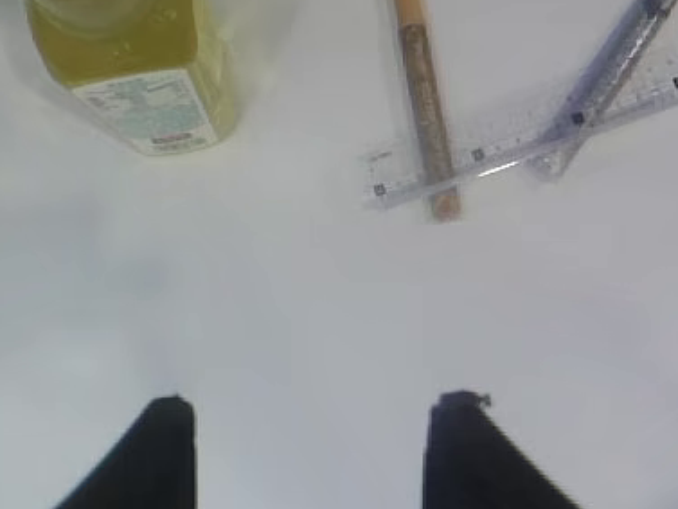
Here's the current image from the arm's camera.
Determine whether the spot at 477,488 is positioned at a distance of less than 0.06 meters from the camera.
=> No
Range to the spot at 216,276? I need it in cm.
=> 43.0 centimeters
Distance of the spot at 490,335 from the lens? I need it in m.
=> 0.425 meters
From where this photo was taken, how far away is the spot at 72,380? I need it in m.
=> 0.426 meters
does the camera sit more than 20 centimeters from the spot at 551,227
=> Yes
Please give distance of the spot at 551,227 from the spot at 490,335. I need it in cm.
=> 6.0 centimeters
